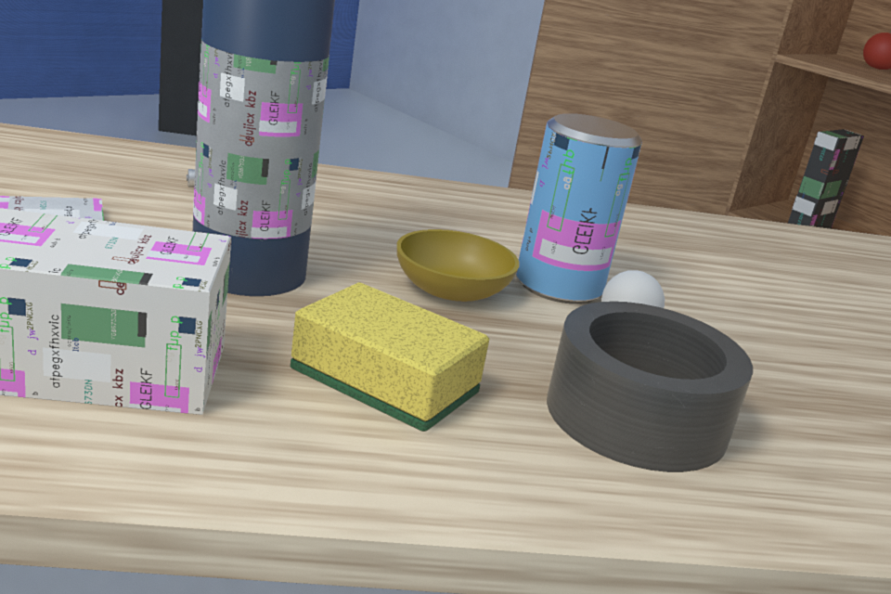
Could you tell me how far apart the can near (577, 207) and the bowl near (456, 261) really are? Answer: About 101mm
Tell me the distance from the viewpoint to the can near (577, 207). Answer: About 626mm
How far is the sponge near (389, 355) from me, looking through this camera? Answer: About 478mm
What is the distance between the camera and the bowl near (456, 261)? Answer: About 675mm
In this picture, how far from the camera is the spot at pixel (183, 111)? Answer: About 3619mm
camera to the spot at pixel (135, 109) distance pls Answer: About 3857mm
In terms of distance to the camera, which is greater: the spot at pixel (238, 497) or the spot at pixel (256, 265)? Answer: The spot at pixel (256, 265)
